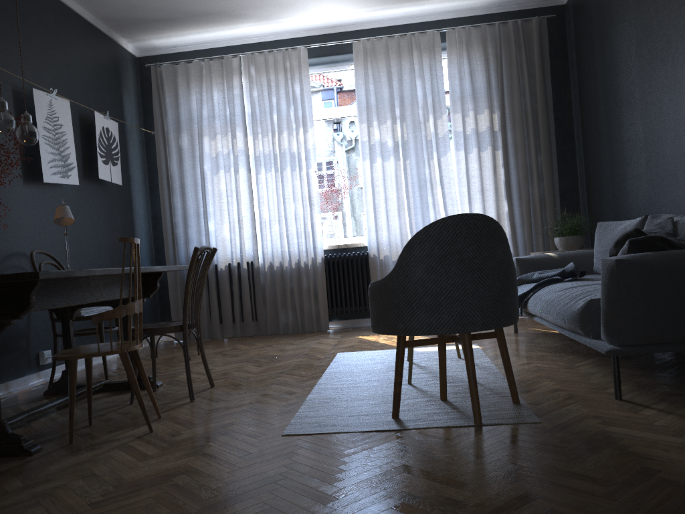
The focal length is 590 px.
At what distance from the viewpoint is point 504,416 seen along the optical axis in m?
2.35

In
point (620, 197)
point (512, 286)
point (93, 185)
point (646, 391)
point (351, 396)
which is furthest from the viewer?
point (93, 185)

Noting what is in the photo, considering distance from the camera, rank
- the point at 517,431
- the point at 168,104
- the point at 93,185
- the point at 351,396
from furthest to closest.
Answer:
the point at 168,104 → the point at 93,185 → the point at 351,396 → the point at 517,431

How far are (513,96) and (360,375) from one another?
136 inches

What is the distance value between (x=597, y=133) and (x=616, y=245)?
259cm

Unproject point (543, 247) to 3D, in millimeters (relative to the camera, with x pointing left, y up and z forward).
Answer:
(-1871, 172, 5521)

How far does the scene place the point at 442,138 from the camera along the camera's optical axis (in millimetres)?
5606

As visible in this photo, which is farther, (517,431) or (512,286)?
(512,286)

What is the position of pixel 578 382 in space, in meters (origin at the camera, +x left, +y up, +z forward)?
(-1.13, -0.55, 2.83)

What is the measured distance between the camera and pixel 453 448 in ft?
6.64

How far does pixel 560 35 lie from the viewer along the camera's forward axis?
18.7 feet

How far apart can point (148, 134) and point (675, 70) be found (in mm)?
4767

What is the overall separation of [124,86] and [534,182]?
4050 mm

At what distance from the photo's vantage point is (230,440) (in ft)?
7.70

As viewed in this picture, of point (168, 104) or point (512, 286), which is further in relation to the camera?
point (168, 104)

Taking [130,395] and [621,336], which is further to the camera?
[130,395]

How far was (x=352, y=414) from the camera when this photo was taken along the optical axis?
2571 mm

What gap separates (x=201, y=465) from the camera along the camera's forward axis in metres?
2.07

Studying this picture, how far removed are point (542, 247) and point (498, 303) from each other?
11.3 ft

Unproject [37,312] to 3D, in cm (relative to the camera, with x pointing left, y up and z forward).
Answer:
(214, -32, 416)

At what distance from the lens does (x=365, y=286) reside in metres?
5.77

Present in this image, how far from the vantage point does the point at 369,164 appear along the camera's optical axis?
18.8 feet

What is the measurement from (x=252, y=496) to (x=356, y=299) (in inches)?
160
